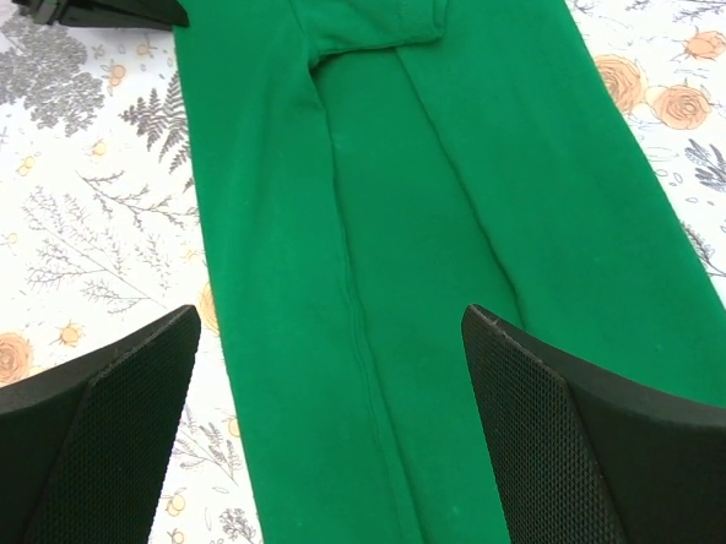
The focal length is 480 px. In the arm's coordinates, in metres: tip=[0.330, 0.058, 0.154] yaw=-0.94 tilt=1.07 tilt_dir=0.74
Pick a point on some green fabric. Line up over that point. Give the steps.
Green fabric: pixel (402, 179)
Spot straight below the gripper: (380, 330)
Error right in the picture ≈ 0.016 m
Error up in the picture ≈ 0.091 m
Picture right, in the arm's axes = (cos(yaw), sin(yaw)) = (cos(-0.94), sin(-0.94)) = (0.590, -0.808)
Picture up, in the arm's axes = (-sin(yaw), cos(yaw)) = (0.808, 0.590)
Move = error right * picture right + error up * picture up = 0.016 * (0.590, -0.808) + 0.091 * (0.808, 0.590) = (0.083, 0.041) m
New position = tip + move = (0.330, 0.058) + (0.083, 0.041) = (0.413, 0.099) m
Length of the move = sqrt(0.083^2 + 0.041^2) = 0.093 m
Lined up before the move (within 0.02 m)? 0.093 >= 0.02, so no
